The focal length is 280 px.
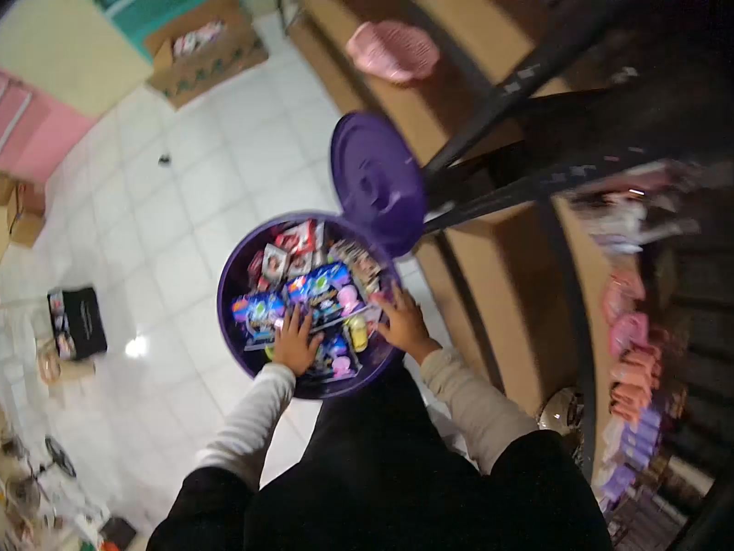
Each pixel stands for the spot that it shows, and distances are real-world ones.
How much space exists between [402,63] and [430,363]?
81.8 cm

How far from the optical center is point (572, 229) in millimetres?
311

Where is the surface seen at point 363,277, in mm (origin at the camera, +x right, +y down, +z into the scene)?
(-10, 4, 768)

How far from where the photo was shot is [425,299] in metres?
1.144

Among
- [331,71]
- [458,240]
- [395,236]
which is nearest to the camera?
[458,240]

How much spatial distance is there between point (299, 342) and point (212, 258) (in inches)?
32.55

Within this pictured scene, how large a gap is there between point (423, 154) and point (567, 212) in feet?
1.437

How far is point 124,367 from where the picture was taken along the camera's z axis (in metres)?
0.997

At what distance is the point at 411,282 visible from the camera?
1151 millimetres

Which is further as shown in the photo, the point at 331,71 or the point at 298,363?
the point at 331,71

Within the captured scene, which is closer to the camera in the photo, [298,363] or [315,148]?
[298,363]

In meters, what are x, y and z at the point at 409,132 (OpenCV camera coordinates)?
(0.115, -0.368, 0.660)

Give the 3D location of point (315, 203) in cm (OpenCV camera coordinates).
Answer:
(-21.5, -30.3, 114.7)

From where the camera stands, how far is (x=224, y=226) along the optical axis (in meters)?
1.126

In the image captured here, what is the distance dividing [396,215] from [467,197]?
0.522m

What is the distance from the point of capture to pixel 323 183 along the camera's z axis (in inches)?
44.28

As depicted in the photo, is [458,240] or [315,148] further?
[315,148]

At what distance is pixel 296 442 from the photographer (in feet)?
3.369

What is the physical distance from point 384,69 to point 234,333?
34.00 inches

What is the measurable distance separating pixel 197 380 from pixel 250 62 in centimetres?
148.8

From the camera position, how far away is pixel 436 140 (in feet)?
2.262

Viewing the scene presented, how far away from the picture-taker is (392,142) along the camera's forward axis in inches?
29.01

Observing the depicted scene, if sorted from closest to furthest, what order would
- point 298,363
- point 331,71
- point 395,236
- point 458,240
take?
point 298,363 → point 458,240 → point 395,236 → point 331,71
